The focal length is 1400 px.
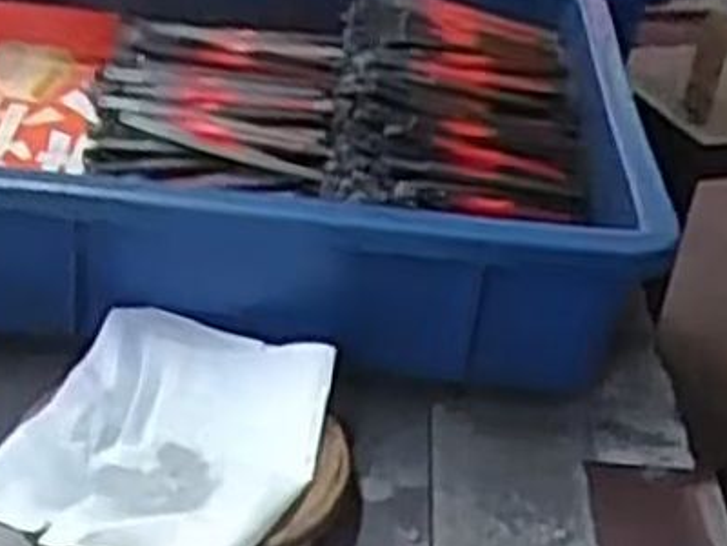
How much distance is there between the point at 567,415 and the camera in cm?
52.6

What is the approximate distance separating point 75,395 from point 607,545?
190 millimetres

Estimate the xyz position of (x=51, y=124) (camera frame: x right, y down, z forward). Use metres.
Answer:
(-0.158, -0.075, 0.709)

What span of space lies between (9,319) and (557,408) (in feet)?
0.69

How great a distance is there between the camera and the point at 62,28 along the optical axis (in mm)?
743

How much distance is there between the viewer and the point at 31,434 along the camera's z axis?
468 millimetres

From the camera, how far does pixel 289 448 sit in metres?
0.48

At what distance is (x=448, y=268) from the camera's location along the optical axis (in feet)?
1.62

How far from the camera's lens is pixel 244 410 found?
494mm

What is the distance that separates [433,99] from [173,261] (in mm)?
141

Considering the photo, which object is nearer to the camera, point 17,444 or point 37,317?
point 17,444

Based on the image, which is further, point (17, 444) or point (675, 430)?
point (675, 430)

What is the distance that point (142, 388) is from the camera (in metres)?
0.50

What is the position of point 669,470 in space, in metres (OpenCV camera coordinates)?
(0.111, 0.072, 0.509)

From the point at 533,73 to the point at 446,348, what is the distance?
20.1 centimetres

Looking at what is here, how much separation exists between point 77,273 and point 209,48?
0.22 m

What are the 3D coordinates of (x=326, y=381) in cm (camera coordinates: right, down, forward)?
(-1.3, 3.9, 50.1)

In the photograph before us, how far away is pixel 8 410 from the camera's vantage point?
509mm

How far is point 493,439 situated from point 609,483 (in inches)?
1.81

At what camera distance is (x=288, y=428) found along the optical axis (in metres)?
0.49
